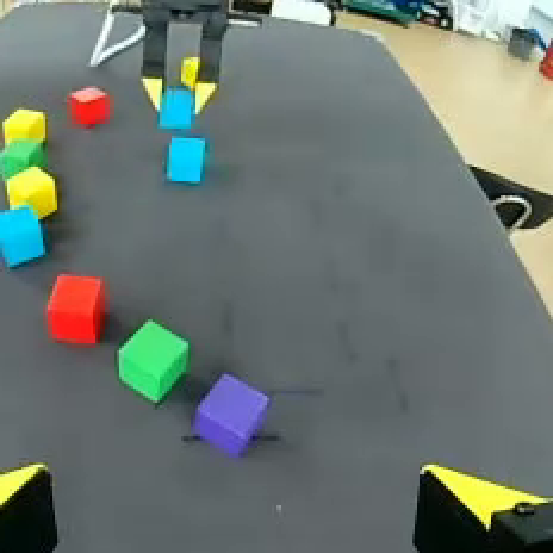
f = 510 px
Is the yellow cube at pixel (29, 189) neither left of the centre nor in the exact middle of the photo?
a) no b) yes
a)

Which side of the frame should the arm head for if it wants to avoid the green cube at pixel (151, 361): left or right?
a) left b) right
b)

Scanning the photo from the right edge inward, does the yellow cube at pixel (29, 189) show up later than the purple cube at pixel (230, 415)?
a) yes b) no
a)

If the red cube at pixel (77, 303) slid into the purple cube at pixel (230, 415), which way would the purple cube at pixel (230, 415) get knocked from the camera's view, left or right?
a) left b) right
b)

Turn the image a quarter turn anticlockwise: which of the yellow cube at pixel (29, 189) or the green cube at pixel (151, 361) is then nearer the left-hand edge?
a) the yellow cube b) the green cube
a)

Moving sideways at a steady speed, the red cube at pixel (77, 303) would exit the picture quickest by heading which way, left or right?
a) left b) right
a)

